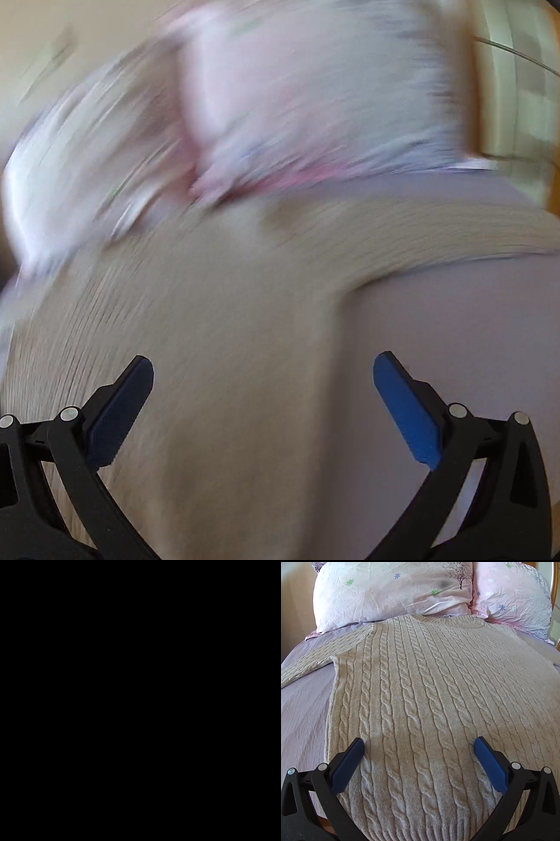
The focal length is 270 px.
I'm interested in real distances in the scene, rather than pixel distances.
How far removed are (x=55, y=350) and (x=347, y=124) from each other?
48.6cm

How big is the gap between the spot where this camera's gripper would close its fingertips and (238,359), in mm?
74

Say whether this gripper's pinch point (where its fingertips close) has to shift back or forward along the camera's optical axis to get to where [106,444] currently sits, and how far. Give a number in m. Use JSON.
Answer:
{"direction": "back", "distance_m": 0.072}

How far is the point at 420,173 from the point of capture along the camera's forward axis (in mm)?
351

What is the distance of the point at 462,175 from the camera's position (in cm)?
33.1

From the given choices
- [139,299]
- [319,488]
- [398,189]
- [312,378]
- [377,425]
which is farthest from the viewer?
[398,189]

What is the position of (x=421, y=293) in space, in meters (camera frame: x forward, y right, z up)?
(0.202, 0.120, -0.011)

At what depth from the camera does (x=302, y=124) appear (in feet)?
1.002

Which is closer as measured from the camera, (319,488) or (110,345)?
(319,488)

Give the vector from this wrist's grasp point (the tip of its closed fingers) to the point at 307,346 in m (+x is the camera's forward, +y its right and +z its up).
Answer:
(0.064, 0.027, -0.013)

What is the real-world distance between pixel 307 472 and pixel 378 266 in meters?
0.182

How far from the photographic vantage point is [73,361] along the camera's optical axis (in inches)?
8.71

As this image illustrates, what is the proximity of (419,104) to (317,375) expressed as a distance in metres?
0.366

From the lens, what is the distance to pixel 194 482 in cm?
12.7

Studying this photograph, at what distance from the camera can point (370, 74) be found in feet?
0.832

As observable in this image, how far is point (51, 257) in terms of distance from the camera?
0.386 m

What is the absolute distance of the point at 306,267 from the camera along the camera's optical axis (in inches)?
10.00

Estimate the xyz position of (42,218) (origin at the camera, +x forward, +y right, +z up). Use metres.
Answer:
(0.339, -0.443, 0.118)

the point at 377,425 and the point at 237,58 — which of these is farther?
the point at 237,58

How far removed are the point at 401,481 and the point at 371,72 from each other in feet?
1.357

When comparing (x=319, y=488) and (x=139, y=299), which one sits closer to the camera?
(x=319, y=488)

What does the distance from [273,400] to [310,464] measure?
5.2 cm

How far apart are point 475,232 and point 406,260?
0.350 ft

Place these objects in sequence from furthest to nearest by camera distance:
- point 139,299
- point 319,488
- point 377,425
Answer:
1. point 139,299
2. point 377,425
3. point 319,488

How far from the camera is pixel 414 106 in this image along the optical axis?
0.274 meters

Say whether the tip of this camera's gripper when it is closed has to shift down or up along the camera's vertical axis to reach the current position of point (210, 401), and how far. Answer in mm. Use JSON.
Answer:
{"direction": "down", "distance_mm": 51}

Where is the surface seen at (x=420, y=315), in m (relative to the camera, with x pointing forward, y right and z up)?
(0.187, 0.110, -0.028)
